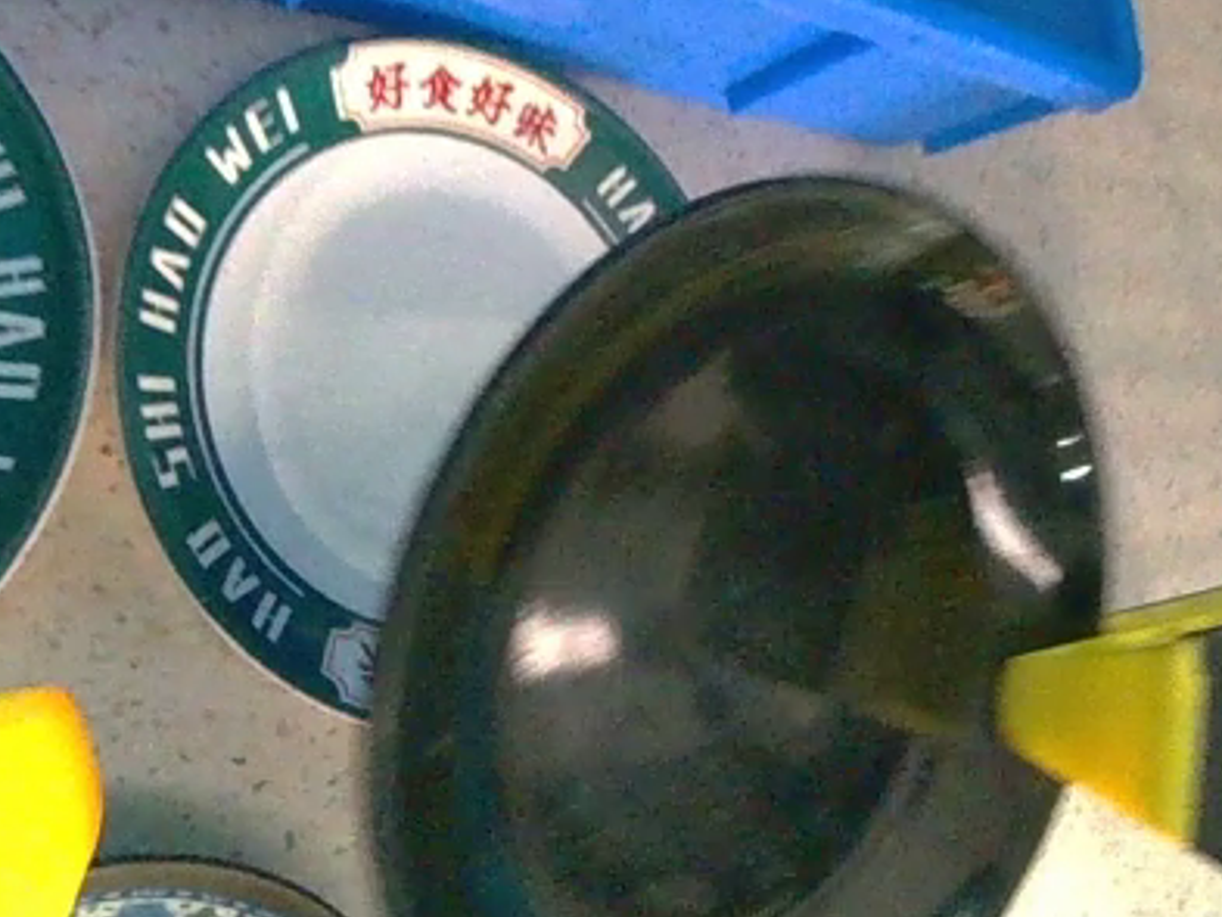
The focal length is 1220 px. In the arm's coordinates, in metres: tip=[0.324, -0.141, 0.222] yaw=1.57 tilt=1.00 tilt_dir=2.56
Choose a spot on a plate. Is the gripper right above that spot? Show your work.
Plate: at (735, 635)
Spot straight below the gripper: (48, 719)
Gap right in the image ≈ 0.079 m
Gap up in the image ≈ 0.016 m
Image right, in the arm's axes = (cos(yaw), sin(yaw)) = (cos(1.57), sin(1.57)) = (0.001, 1.000)
Image up, in the arm's axes = (-sin(yaw), cos(yaw)) = (-1.000, 0.001)
Move = gap right · image right + gap up · image up = 0.079 · (0.001, 1.000) + 0.016 · (-1.000, 0.001) = (-0.016, 0.079) m
New position = tip + move = (0.324, -0.141) + (-0.016, 0.079) = (0.308, -0.062) m
Distance to move = √((-0.016)² + 0.079²) = 0.081 m
Lined up (within 0.02 m)? 0.081 ≥ 0.02, so no
